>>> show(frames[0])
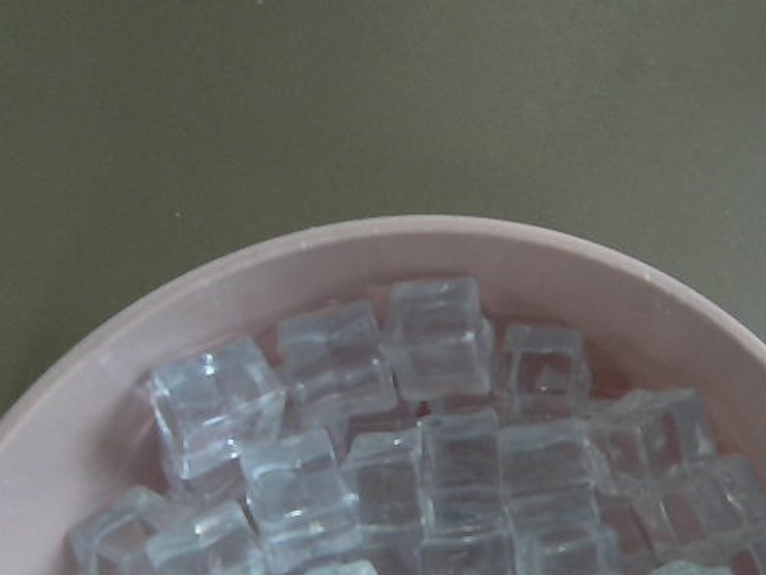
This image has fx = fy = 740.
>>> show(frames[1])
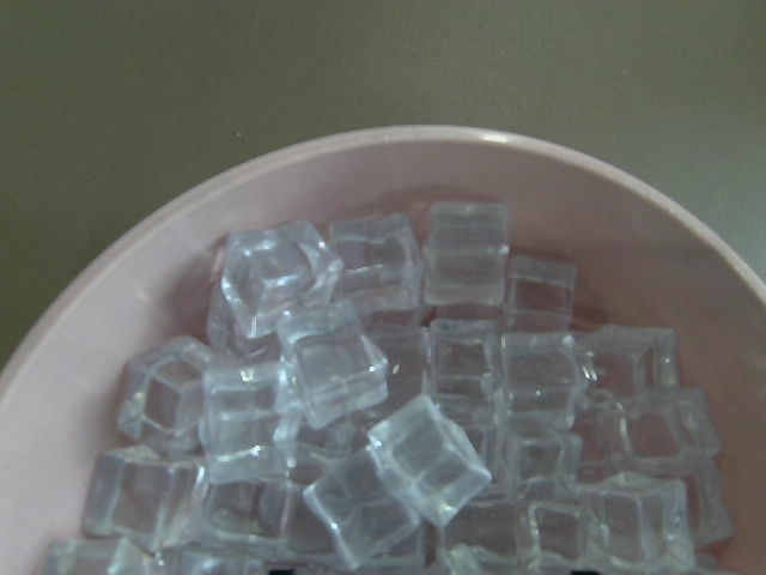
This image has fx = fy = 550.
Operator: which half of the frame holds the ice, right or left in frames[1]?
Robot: left
